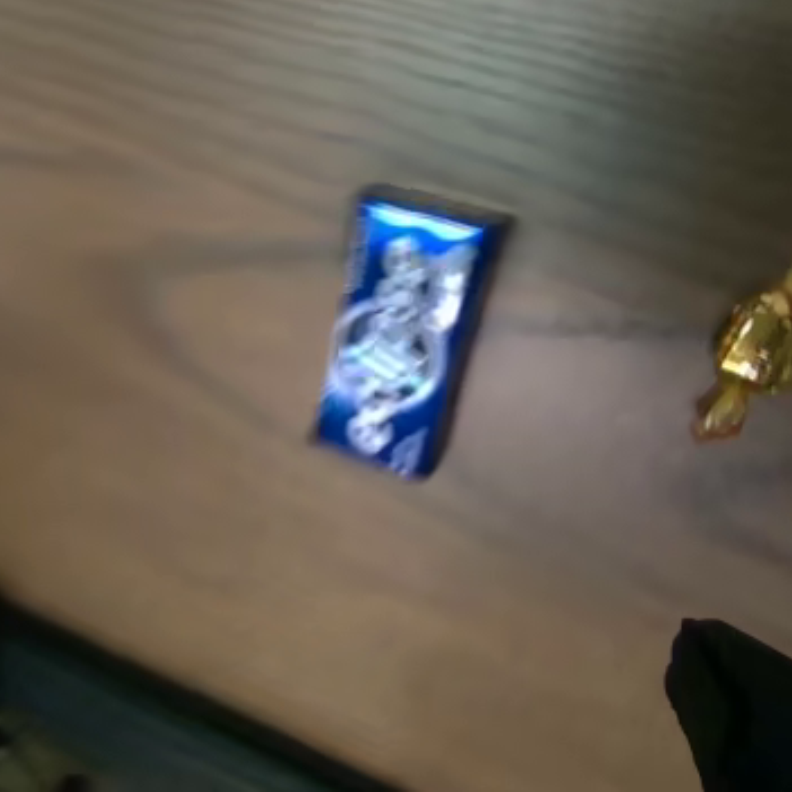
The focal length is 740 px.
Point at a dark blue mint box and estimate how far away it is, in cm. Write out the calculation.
Pixel: (425, 240)
Endpoints: (342, 311), (467, 349)
Span in the image = sqrt((467 - 342)^2 + (349 - 311)^2) = 131 px
Physical span ≈ 3.7 cm
Distance = focal length * physical span / span in the image = 740 * 3.7 / 131 = 20.9 cm
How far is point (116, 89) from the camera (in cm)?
23.8
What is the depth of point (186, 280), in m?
0.252
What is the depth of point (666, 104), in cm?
18.1
